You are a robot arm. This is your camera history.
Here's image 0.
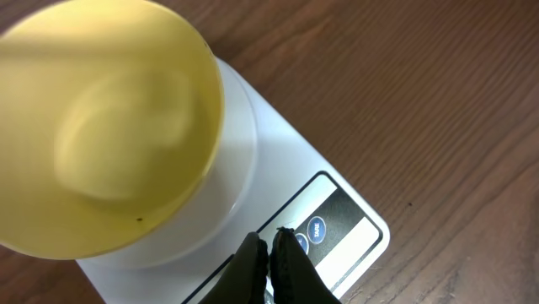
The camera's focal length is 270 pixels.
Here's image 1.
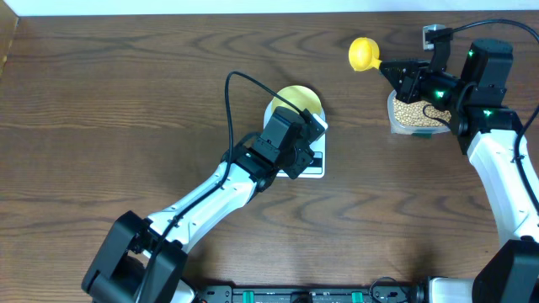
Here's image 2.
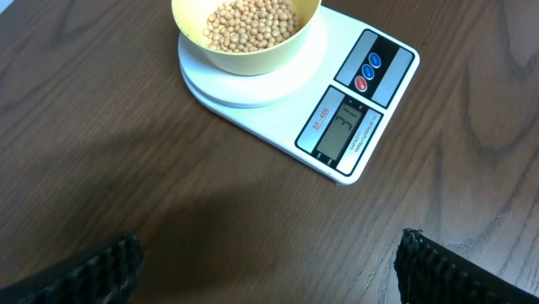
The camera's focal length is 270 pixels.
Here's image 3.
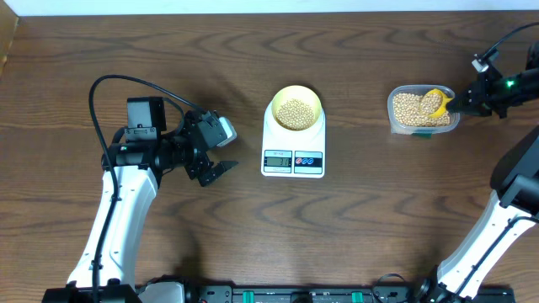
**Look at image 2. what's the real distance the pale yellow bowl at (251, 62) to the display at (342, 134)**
They're about 97 millimeters apart.

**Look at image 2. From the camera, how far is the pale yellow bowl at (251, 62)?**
The depth is 212 millimeters.

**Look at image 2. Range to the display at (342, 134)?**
Estimated at 240 millimeters.

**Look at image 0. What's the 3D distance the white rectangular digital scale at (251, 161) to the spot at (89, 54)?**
Best guess: 108 millimeters.

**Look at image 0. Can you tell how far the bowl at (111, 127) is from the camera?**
The depth is 161 millimeters.

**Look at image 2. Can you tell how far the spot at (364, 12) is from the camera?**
301 millimeters, roughly.

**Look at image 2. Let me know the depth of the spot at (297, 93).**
It's 251 millimeters away.

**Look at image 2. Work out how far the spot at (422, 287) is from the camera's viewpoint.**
It's roughly 84 millimeters from the lens.

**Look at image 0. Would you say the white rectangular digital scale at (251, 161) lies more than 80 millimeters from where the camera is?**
yes

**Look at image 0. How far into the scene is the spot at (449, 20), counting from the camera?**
Maybe 216 millimeters.

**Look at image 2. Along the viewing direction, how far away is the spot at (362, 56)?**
Somewhere near 260 millimeters.

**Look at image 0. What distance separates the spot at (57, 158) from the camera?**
149 millimeters.

